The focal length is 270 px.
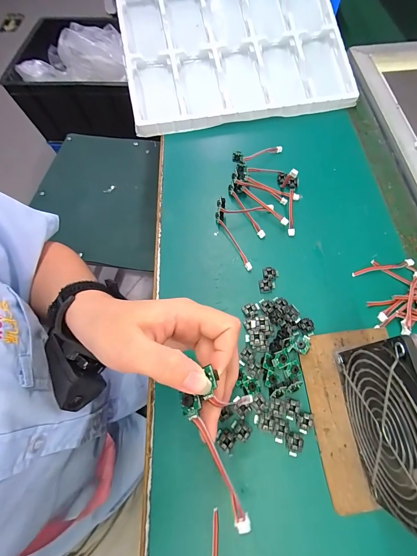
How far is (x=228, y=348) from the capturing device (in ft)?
0.584

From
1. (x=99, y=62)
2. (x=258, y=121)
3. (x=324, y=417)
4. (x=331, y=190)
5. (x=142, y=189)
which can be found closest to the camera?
(x=324, y=417)

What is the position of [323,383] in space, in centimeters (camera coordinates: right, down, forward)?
(11.6, 10.3, 26.1)

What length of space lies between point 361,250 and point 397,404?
7.86 inches

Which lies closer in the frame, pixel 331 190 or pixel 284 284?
pixel 284 284

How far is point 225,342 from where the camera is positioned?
17.9cm

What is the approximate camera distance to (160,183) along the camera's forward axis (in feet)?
1.252

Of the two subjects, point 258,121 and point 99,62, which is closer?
point 258,121

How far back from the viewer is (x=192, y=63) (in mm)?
444

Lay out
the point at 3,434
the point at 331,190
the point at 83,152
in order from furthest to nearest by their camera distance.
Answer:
the point at 83,152, the point at 331,190, the point at 3,434

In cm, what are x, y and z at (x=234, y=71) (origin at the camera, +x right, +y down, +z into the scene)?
(5.0, -37.1, 45.5)

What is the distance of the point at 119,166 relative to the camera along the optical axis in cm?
78.9

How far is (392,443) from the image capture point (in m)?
0.182

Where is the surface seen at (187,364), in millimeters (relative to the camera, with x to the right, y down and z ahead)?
(-10, 50, 167)

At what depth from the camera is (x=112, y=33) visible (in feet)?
2.862

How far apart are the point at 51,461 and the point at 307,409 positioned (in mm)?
232

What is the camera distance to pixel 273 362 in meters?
0.267

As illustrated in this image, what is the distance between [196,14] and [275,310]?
0.537m

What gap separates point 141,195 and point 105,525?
0.639 m

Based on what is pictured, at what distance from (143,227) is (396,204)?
552 mm

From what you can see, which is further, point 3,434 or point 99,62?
point 99,62

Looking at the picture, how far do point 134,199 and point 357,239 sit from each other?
58.5 centimetres

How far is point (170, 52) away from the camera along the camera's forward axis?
43.2 cm
